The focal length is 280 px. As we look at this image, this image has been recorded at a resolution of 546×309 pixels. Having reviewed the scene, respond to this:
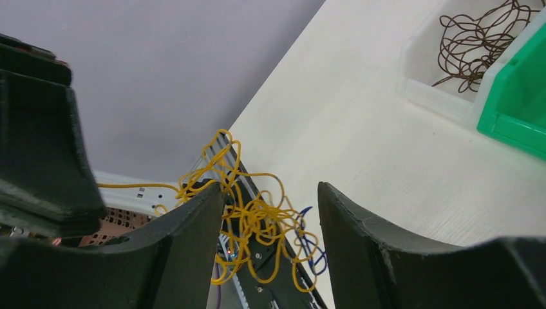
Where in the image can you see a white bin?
[432,90]

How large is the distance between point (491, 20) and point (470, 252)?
0.443 metres

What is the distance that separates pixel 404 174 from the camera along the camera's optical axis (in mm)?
375

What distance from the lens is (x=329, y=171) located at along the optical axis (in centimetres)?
46.3

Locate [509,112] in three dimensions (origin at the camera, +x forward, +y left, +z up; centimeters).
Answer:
(29.4, -25.4, 4.6)

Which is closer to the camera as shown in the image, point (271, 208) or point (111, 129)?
point (271, 208)

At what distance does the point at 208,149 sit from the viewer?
2.578 ft

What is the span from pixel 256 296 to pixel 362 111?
357 millimetres

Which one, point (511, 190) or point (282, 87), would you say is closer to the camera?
point (511, 190)

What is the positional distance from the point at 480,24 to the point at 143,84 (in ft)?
2.083

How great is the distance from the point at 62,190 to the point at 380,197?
371mm

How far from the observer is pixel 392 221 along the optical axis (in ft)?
1.184

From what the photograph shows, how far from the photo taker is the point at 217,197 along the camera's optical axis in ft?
0.441

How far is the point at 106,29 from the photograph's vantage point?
55.7 cm

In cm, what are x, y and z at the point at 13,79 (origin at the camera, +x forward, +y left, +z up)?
(11.7, 10.9, 3.2)

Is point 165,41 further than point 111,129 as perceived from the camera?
No

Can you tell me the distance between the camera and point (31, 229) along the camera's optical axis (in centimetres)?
8.6

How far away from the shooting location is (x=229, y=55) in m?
0.685
